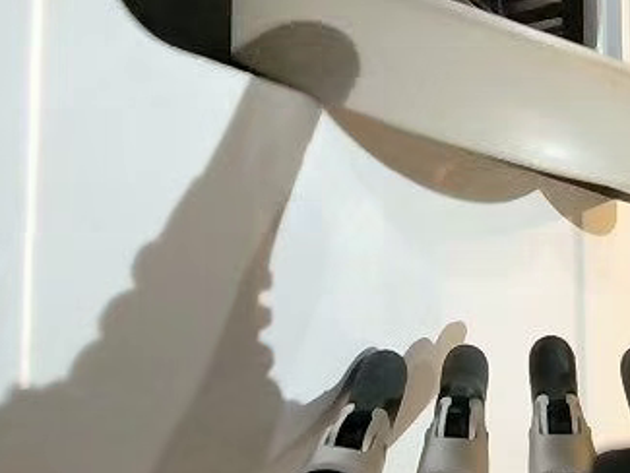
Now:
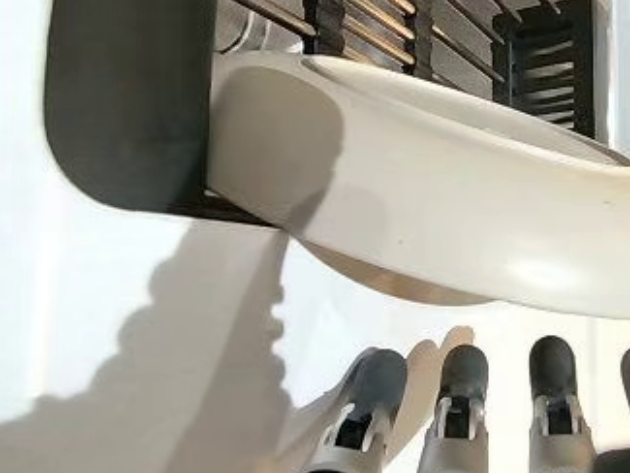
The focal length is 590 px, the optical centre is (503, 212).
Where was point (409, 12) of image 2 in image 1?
out of view
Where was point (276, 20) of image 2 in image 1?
out of view
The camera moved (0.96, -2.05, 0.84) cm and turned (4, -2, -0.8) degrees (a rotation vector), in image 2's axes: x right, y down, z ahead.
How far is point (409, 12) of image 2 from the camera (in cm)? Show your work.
Match in image 1: out of view, so can't triangulate
Depth by eye ~ 34.8 cm
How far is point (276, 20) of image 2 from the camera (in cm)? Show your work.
Match in image 1: out of view, so can't triangulate
Depth by eye ~ 25.5 cm
